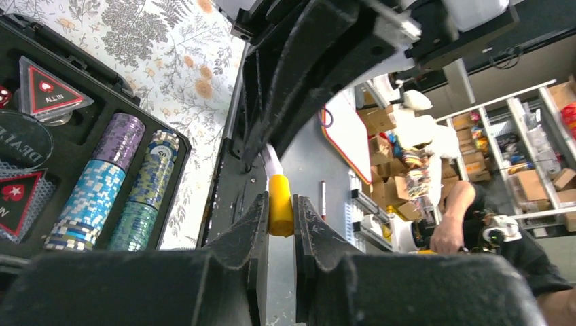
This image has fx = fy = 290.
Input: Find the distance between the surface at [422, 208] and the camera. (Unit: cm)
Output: 303.9
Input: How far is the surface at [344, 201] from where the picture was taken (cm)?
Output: 88.7
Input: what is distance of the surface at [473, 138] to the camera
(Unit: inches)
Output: 145.2
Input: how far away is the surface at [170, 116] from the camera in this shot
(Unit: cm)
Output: 47.7
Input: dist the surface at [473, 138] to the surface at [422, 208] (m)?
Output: 1.395
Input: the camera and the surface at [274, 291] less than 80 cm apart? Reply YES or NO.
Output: YES.
